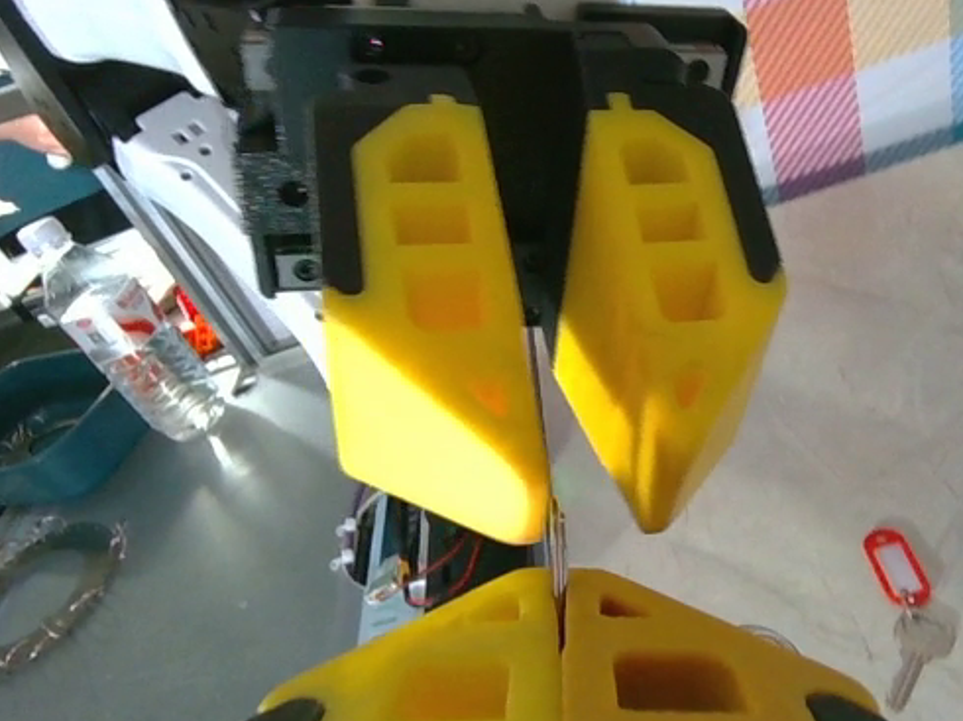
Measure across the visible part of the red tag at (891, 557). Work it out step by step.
Real size ≈ 4.5 cm
Opposite edges: (877, 528), (916, 605)
Size in pixels = √((916 − 877)² + (605 − 528)²) = 86 px
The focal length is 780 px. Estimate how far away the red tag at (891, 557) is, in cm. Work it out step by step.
Depth = focal length × real size / size in pixels = 780 × 4.5 / 86 = 40.8 cm
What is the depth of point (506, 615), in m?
0.08
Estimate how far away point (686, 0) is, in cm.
65.6
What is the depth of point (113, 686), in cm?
51.9
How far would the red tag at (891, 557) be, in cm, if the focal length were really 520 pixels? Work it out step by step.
Depth = focal length × real size / size in pixels = 520 × 4.5 / 86 = 27.2 cm
